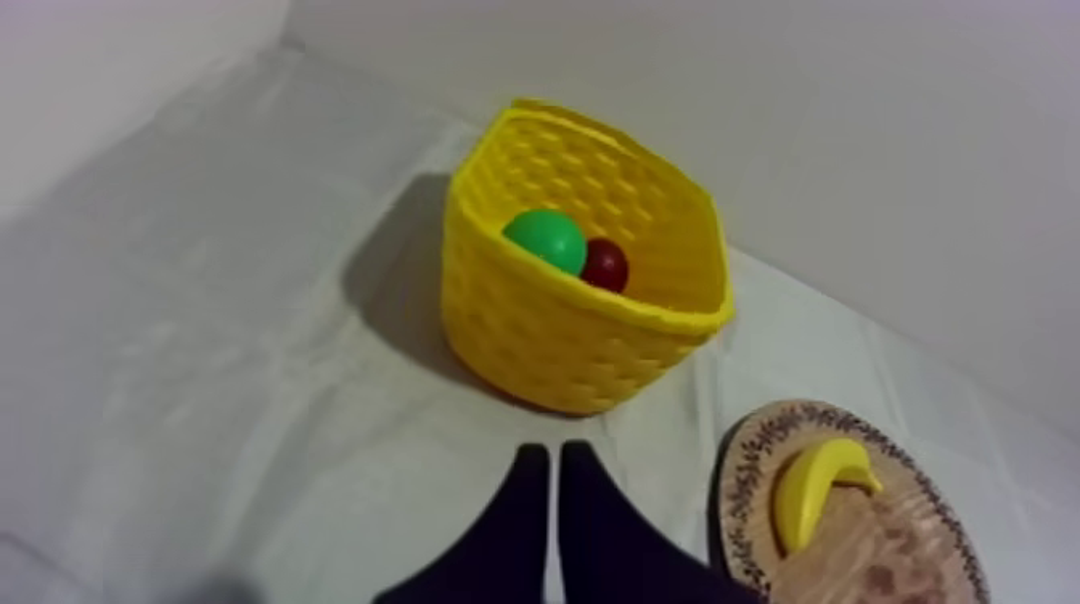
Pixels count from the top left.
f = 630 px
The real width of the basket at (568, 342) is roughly 7 inches.
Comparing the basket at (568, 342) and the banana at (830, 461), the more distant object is the banana.
